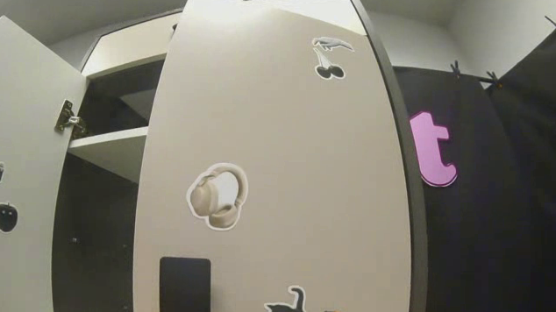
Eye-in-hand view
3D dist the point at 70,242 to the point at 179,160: 31.5 cm
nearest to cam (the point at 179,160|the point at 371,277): the point at 371,277
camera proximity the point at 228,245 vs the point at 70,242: the point at 228,245
